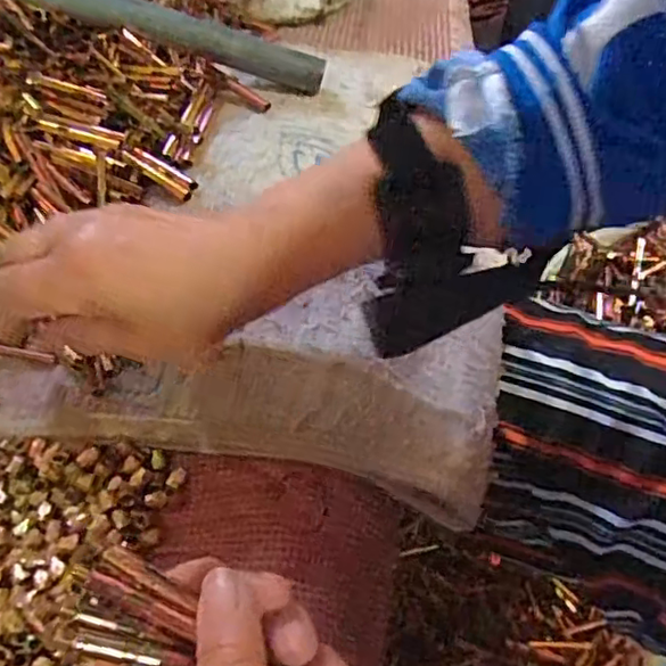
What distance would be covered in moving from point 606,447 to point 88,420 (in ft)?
1.00

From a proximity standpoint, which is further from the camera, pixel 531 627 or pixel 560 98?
pixel 531 627

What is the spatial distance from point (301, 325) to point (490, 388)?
0.11 meters

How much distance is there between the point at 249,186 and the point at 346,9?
0.24 metres

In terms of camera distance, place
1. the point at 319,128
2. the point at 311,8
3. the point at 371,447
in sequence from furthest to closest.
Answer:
the point at 311,8 → the point at 319,128 → the point at 371,447

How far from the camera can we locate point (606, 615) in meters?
0.68

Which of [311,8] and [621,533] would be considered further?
[311,8]

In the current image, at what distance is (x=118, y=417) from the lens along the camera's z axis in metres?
0.33

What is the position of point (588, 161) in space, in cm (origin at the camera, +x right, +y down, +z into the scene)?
(9.9, -6.7, 27.0)

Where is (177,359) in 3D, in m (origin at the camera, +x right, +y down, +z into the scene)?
(-0.069, 0.011, 0.303)

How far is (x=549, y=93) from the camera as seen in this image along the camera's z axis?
0.26 metres

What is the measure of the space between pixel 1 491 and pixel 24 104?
26.1 cm

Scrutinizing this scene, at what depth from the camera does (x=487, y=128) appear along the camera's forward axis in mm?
257

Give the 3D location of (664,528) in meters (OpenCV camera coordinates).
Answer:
(0.179, 0.106, 0.386)

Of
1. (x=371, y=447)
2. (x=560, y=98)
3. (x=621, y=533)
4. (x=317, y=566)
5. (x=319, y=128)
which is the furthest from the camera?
(x=317, y=566)

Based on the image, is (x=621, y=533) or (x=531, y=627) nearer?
(x=621, y=533)

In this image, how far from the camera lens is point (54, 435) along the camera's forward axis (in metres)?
0.33

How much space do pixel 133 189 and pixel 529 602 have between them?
1.795 ft

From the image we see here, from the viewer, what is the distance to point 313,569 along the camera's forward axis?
24.52 inches

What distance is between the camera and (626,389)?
0.40 m

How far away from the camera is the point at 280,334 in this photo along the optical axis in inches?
13.85

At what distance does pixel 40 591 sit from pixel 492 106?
26.2 centimetres

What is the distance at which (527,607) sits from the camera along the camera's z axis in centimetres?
69.1
